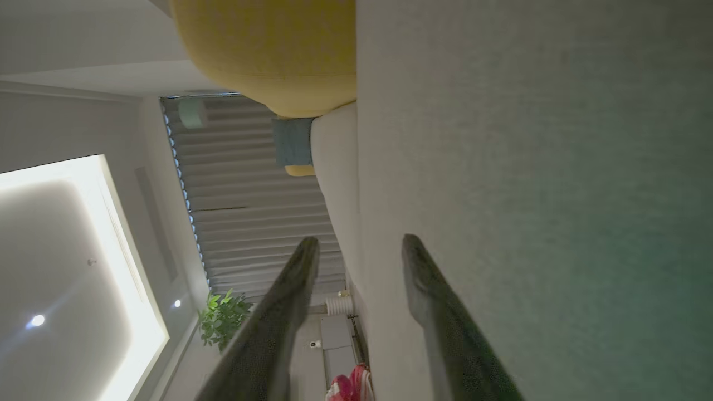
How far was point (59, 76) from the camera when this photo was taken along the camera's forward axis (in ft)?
5.272

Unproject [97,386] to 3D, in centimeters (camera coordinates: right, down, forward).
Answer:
(-229.1, 145.1, 229.9)

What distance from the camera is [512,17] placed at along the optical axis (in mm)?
101

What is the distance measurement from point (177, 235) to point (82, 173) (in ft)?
5.043

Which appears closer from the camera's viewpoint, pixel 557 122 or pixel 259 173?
pixel 557 122

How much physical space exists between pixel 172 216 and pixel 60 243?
5.154ft

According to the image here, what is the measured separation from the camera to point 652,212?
0.235 ft

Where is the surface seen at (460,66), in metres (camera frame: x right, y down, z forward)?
(0.052, -0.078, 0.135)

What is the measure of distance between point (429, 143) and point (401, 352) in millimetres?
206

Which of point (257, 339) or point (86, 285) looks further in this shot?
point (86, 285)

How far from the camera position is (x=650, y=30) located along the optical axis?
0.204ft

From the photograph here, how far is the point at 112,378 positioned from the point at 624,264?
3694 mm

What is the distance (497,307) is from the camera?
0.134 metres

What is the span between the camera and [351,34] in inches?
19.01

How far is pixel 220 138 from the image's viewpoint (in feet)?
11.506

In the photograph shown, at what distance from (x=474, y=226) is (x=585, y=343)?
66 mm

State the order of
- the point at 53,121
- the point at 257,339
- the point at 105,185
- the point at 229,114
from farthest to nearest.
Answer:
the point at 229,114
the point at 105,185
the point at 53,121
the point at 257,339

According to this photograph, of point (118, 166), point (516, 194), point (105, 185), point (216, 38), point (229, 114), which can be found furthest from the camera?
point (229, 114)

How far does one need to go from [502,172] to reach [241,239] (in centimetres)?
422.7

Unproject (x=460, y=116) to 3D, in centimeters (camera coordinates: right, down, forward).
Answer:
(5.3, -5.5, 14.1)

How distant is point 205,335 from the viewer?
3.324 m

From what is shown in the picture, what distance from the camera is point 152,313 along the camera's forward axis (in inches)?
119.44

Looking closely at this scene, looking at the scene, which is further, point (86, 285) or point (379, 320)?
point (86, 285)
